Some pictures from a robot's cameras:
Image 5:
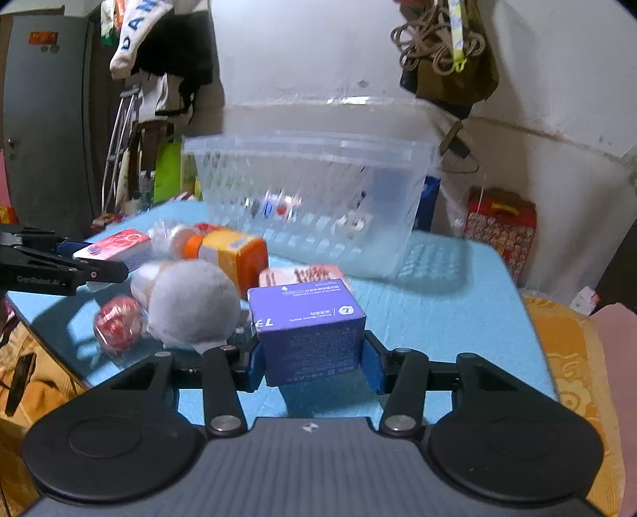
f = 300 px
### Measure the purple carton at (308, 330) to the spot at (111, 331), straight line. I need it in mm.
145 mm

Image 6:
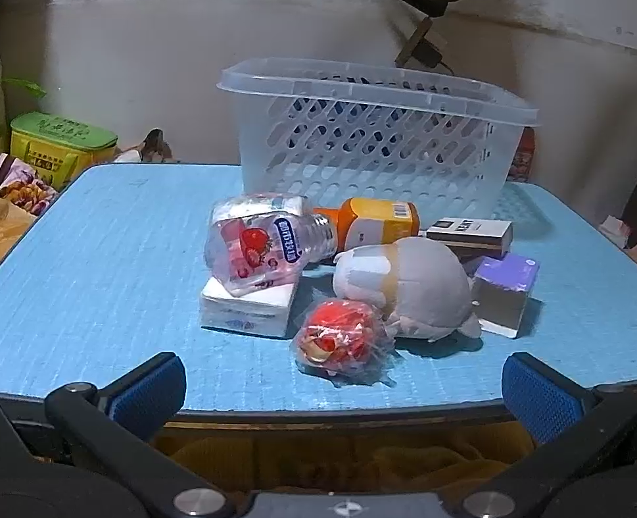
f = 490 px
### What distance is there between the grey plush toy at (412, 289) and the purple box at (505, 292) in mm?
67 mm

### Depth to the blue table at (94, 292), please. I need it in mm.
315 mm

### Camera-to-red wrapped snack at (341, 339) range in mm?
252 mm

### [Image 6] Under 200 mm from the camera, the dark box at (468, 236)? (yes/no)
no

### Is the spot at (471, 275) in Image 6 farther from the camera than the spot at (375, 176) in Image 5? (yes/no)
yes

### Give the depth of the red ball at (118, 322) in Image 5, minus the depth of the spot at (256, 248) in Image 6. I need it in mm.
-114 mm

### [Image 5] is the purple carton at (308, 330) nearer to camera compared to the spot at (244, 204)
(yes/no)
yes

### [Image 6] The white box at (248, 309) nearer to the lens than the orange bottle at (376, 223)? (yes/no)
yes

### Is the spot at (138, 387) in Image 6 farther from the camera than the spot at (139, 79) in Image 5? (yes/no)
no

